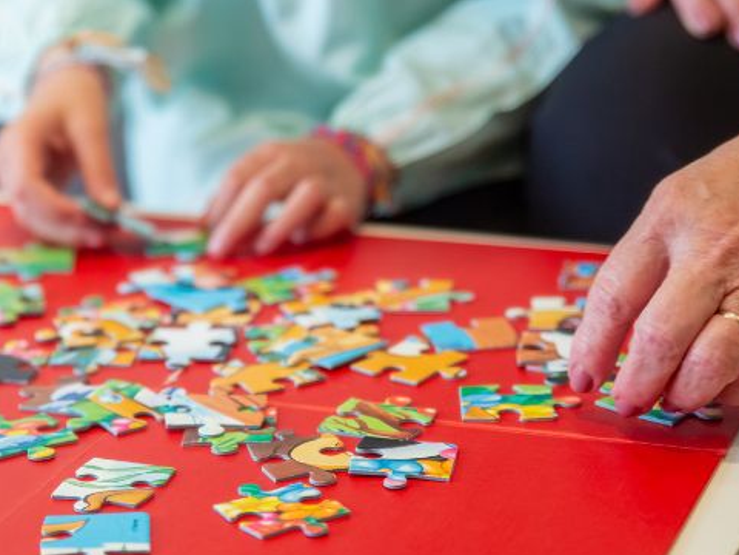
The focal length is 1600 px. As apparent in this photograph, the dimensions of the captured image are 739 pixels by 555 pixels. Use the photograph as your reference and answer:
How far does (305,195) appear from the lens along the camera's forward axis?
1.15 meters

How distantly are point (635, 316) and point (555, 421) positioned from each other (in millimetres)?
69

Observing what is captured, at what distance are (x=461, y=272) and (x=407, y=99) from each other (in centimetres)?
30

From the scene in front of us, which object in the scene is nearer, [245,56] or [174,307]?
[174,307]

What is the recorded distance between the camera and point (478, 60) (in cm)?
137

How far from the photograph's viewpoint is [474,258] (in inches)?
43.7

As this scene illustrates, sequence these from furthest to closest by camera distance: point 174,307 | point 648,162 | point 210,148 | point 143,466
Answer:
point 210,148
point 648,162
point 174,307
point 143,466

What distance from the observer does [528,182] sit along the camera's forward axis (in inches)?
53.7

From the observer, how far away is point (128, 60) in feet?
4.21

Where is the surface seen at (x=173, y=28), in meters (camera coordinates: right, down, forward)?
(-0.18, -0.22, 1.42)

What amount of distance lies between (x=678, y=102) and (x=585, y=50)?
141 mm

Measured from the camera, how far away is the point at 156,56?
1.38m

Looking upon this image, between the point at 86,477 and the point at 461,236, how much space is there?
0.46 m

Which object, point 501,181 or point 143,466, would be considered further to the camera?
point 501,181

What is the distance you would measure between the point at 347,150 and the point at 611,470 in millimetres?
543

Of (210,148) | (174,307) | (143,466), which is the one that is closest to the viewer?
(143,466)

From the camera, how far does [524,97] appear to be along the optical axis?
4.51 feet

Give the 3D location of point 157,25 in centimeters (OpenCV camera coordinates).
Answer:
(-19, -23, 142)

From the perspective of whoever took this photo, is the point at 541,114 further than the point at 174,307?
Yes

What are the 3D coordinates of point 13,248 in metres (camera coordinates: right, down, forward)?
(-0.26, -0.02, 1.14)

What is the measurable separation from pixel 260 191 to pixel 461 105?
274mm

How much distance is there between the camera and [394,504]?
743 mm

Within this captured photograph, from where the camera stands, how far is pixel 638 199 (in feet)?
4.02
